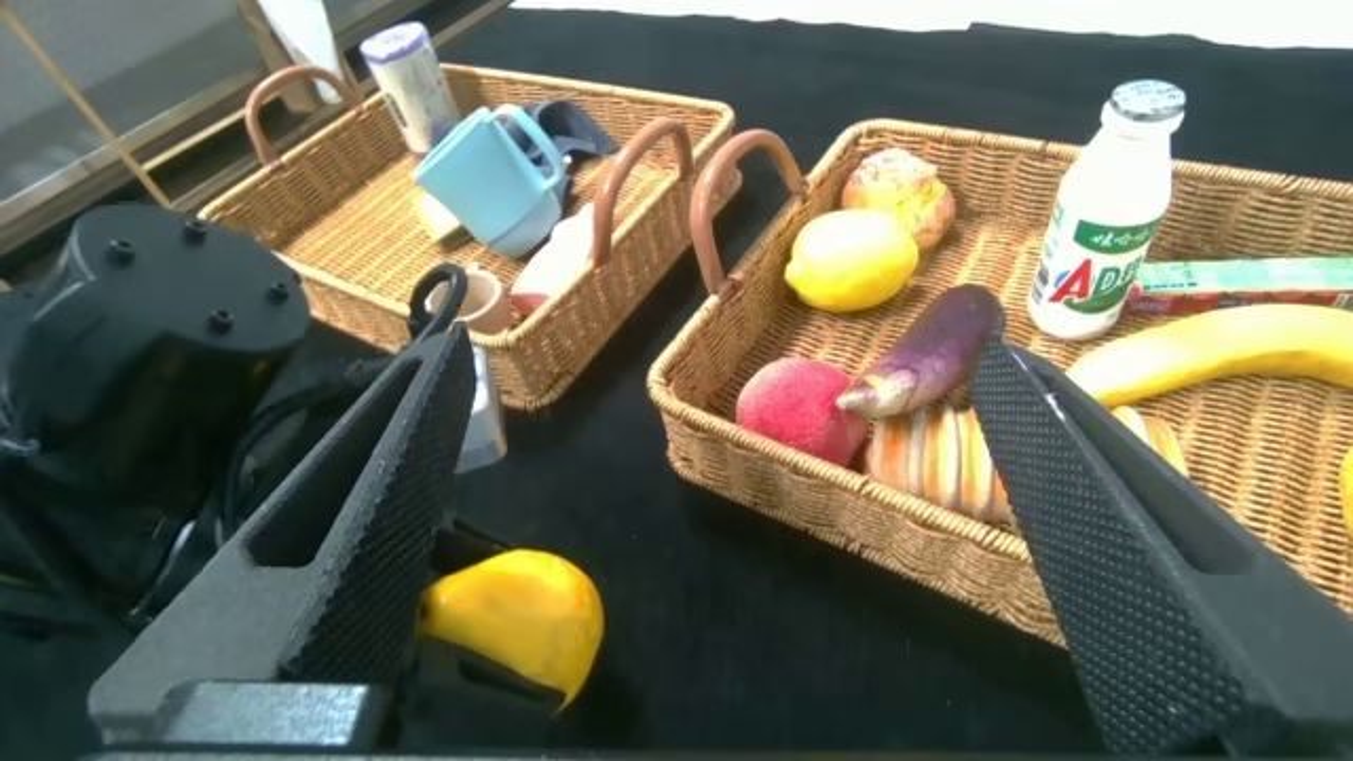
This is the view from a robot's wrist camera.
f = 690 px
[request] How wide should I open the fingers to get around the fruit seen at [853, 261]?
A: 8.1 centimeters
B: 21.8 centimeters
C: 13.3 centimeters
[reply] A: 8.1 centimeters
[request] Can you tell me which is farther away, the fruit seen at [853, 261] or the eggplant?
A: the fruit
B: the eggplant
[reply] A: the fruit
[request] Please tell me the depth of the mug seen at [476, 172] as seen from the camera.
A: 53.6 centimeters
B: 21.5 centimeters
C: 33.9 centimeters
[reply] A: 53.6 centimeters
